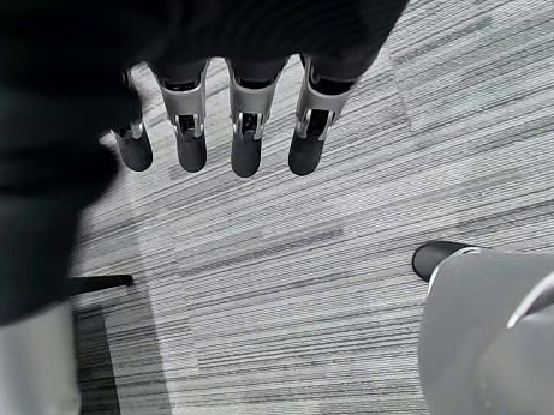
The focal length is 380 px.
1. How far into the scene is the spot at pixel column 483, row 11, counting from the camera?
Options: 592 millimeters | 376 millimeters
592 millimeters
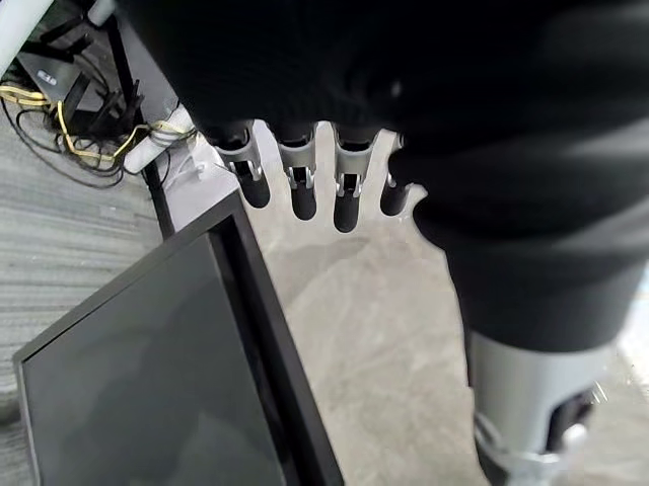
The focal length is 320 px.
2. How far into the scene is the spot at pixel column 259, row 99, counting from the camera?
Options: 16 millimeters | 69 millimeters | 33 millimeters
69 millimeters
